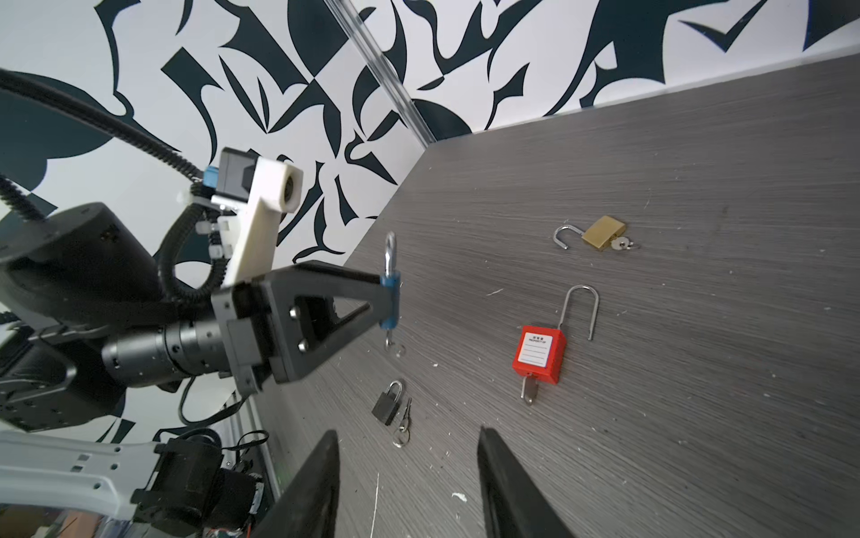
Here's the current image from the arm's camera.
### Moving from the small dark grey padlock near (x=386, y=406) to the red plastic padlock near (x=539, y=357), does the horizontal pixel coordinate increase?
yes

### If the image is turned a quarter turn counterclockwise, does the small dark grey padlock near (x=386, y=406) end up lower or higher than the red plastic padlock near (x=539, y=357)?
lower

